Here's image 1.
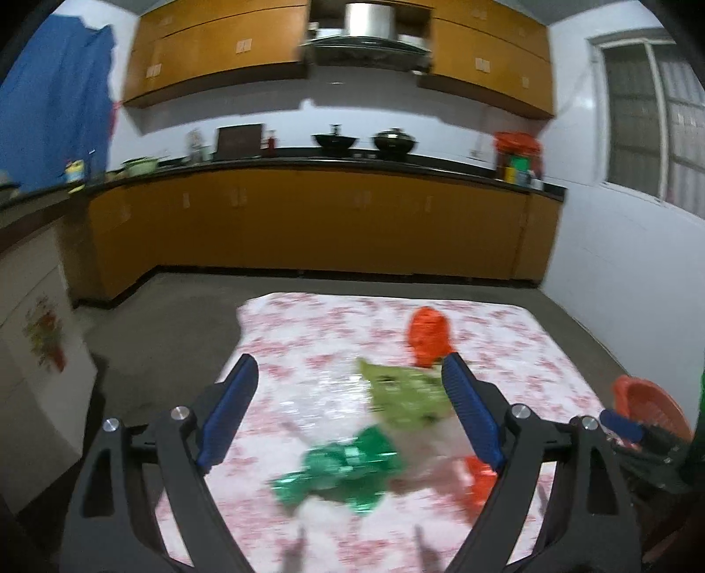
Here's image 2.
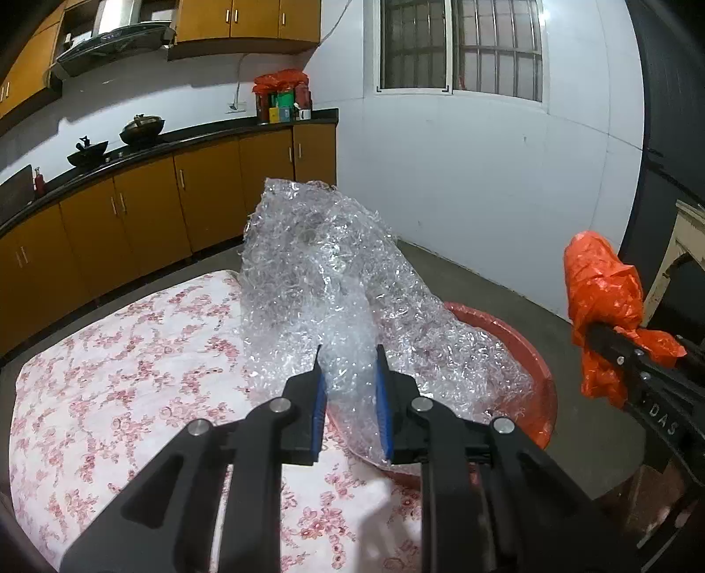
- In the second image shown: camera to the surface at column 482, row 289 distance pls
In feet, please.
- 4.3ft.
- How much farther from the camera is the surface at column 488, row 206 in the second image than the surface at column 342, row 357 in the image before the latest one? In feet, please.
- 2.8ft.
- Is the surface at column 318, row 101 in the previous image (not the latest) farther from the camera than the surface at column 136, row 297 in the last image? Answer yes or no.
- Yes.
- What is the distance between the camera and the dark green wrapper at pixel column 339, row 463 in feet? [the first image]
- 0.6ft.
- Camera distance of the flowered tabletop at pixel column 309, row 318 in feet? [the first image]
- 1.5ft.
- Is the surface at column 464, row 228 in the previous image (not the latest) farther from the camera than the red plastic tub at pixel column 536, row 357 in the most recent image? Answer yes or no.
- Yes.
